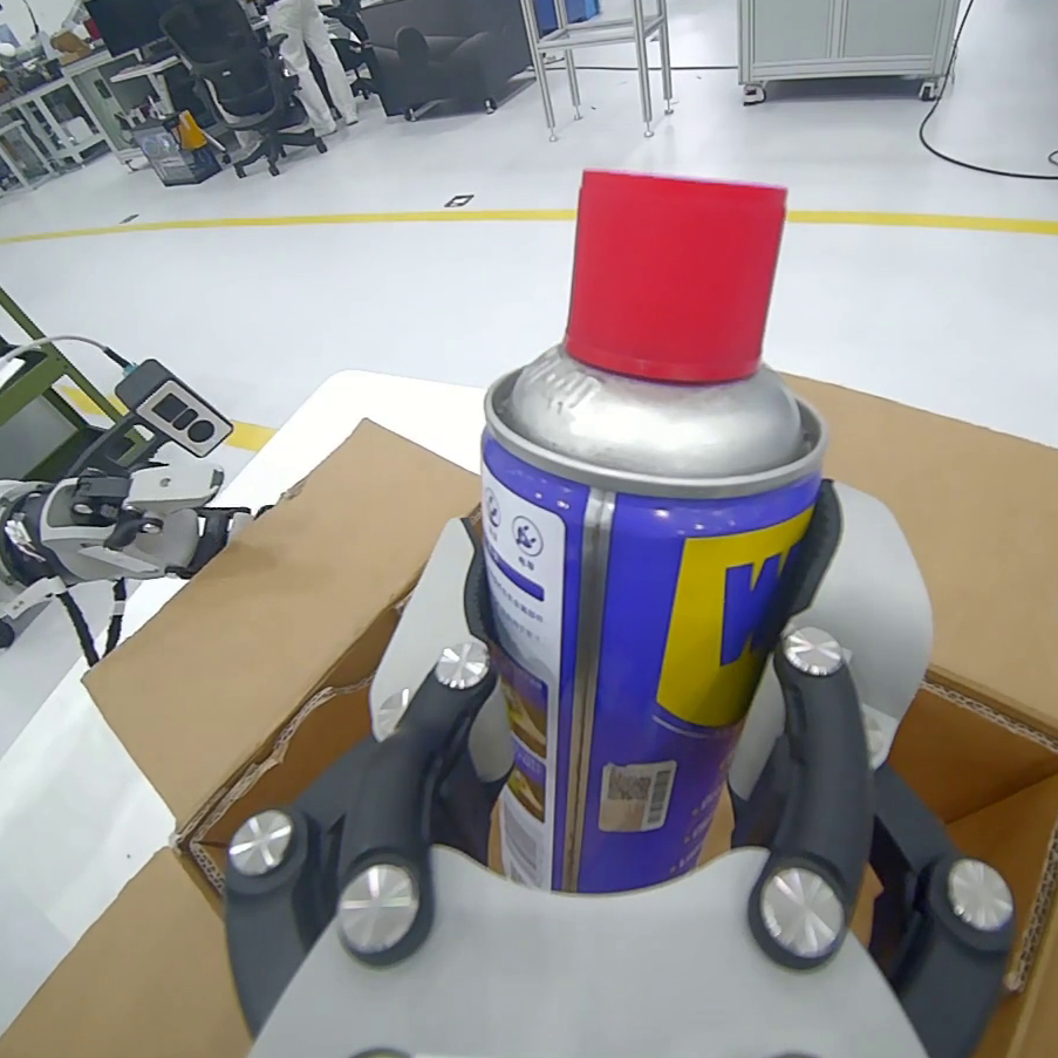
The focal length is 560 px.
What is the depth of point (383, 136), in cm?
338.4
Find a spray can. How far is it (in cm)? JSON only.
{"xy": [650, 470], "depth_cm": 8.3}
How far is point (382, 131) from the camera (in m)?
3.477
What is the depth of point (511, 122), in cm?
320.1
